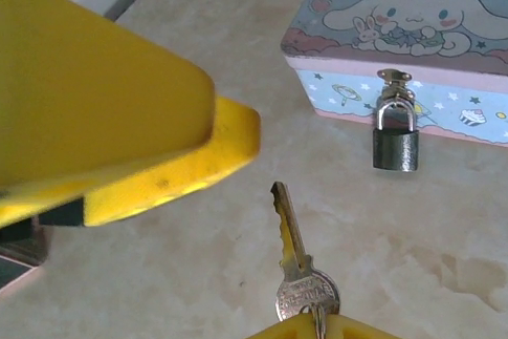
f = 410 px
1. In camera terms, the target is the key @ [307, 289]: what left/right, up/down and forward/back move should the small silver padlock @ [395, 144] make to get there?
0.057 m left, 0.051 m down and 0.187 m back
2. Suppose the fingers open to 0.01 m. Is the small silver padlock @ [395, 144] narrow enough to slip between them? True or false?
False
